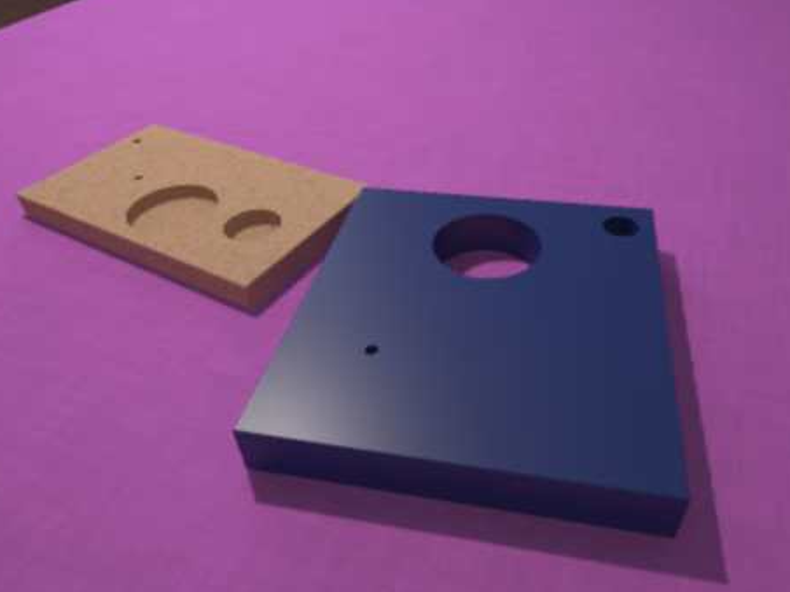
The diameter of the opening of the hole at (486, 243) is 5cm.
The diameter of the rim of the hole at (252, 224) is 3cm.
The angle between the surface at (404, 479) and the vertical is 0°.
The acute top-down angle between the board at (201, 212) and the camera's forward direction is 54°.
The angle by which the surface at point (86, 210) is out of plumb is 89°.
